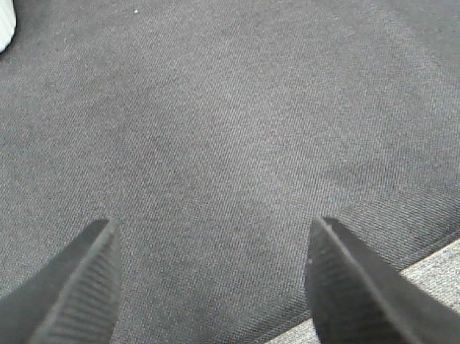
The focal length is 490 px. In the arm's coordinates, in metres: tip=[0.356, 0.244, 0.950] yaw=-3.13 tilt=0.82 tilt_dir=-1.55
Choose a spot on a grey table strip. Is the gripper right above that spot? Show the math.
Grey table strip: pixel (456, 280)
Going straight down, the gripper lands at: (207, 322)
Gap right in the picture: about 0.163 m
Gap up in the picture: about 0.027 m
Picture right, in the arm's axes = (cos(yaw), sin(yaw)) = (cos(-3.13), sin(-3.13)) = (-1.000, -0.012)
Picture up, in the arm's axes = (-sin(yaw), cos(yaw)) = (0.012, -1.000)
Move = gap right * picture right + gap up * picture up = 0.163 * (-1.000, -0.012) + 0.027 * (0.012, -1.000) = (-0.163, -0.029) m
Goal = tip + move = (0.356, 0.244) + (-0.163, -0.029) = (0.193, 0.215) m
Length of the move = sqrt((-0.163)^2 + (-0.029)^2) = 0.166 m
Lined up (within 0.02 m)? 0.166 >= 0.02, so no
